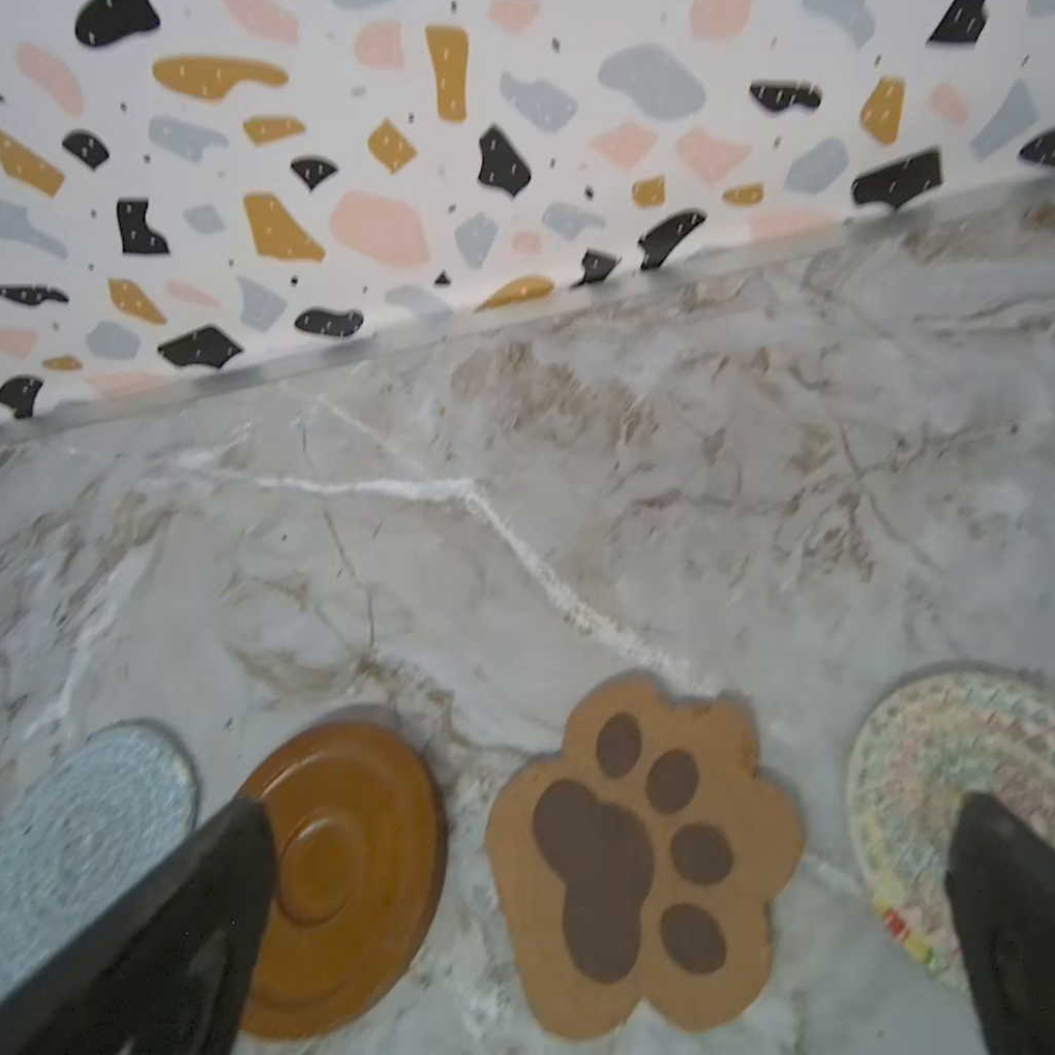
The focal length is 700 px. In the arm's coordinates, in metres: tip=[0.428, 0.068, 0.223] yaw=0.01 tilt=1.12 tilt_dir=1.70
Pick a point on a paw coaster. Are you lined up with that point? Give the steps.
Paw coaster: at (643, 837)
Where the gripper would land if it went straight down: (738, 932)
Gap right in the image ≈ -0.034 m
Gap up in the image ≈ 0.030 m
Image right, in the arm's axes = (cos(yaw), sin(yaw)) = (cos(0.01), sin(0.01)) = (1.000, 0.010)
Image up, in the arm's axes = (-sin(yaw), cos(yaw)) = (-0.010, 1.000)
Move = gap right × image right + gap up × image up = -0.034 × (1.000, 0.010) + 0.030 × (-0.010, 1.000) = (-0.034, 0.030) m
Goal = tip + move = (0.428, 0.068) + (-0.034, 0.030) = (0.394, 0.098) m
Distance to move = √((-0.034)² + 0.030²) = 0.045 m
Lined up (within 0.02 m)? 0.045 ≥ 0.02, so no
